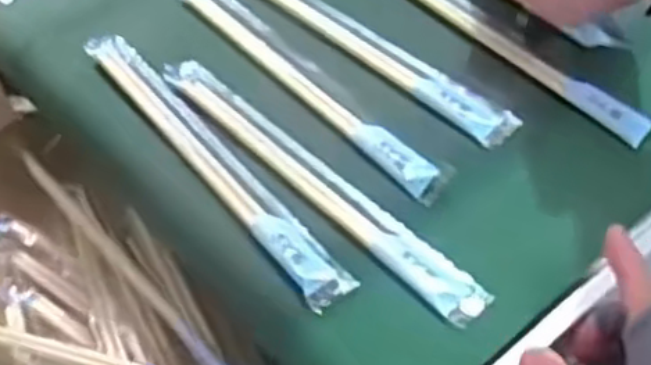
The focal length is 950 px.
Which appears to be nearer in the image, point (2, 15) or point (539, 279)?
point (539, 279)

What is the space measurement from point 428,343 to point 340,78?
0.566ft

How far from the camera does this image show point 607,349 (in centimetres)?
42.0

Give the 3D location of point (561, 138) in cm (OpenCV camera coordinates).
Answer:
(12.5, -2.4, 49.2)

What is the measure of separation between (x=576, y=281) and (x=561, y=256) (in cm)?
1.5

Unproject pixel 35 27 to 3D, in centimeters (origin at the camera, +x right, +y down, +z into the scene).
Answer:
(-17.0, -9.2, 57.4)

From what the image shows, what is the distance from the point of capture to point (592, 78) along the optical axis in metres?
0.519

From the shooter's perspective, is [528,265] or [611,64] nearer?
[528,265]

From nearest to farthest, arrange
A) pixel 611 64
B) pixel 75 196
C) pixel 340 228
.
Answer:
pixel 340 228 → pixel 611 64 → pixel 75 196

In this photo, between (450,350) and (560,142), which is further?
(560,142)

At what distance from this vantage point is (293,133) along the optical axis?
0.506 m

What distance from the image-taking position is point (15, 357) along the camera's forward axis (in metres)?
0.568

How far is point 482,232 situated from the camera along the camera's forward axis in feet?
1.514

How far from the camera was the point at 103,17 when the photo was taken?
1.901 feet

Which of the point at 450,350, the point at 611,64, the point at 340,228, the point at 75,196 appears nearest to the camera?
the point at 450,350

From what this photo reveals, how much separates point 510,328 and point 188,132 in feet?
0.661

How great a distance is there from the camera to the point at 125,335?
53.9cm

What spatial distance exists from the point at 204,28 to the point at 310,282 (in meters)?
0.193

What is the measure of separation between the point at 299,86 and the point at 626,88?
0.598 feet

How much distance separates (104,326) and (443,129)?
222 millimetres

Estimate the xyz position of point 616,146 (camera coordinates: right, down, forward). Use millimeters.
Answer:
(153, -19, 487)

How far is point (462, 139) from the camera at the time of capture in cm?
49.6

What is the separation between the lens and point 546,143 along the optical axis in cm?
49.1
